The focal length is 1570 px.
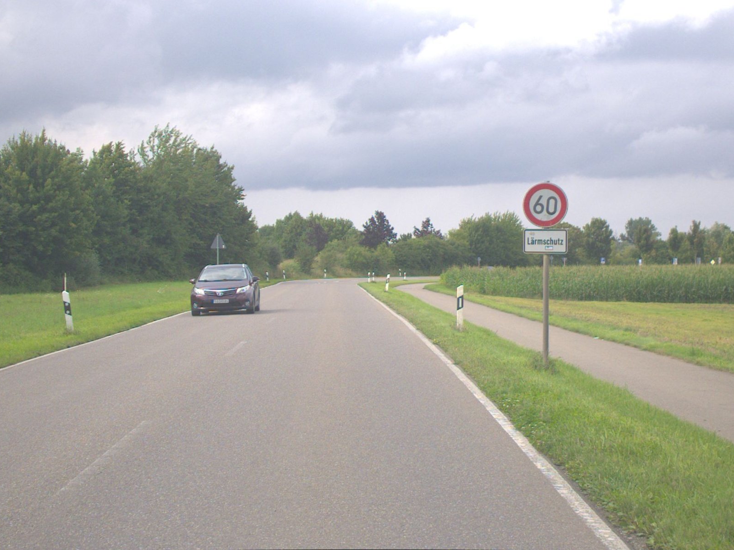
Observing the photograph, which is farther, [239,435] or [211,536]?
[239,435]

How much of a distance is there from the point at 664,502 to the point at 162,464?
373 cm

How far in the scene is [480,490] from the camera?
1010 cm

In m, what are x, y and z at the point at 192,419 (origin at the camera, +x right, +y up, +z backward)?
(-1.59, -1.31, -14.40)

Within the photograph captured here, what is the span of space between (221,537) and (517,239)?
42.7ft

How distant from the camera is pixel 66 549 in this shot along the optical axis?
319 inches

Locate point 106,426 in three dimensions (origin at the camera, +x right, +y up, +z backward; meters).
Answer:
(-2.30, -1.33, -13.88)

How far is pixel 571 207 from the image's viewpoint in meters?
20.9

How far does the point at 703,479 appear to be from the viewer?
1067cm

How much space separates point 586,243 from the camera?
2080 centimetres

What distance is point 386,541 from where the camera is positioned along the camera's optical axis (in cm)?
837

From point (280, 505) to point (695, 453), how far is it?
4.04 m

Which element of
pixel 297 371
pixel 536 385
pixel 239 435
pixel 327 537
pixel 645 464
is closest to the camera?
pixel 327 537

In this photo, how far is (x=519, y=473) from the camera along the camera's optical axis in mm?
10928

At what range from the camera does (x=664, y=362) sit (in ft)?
101

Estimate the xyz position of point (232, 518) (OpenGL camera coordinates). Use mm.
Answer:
(-771, -1391, -9034)

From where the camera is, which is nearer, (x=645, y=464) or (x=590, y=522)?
(x=590, y=522)

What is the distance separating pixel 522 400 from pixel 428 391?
207cm

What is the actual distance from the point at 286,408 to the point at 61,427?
237 centimetres

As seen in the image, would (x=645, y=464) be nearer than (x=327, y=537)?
No

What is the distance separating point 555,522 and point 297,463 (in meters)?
2.69

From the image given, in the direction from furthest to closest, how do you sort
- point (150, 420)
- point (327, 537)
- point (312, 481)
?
1. point (150, 420)
2. point (312, 481)
3. point (327, 537)

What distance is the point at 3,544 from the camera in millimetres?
8189
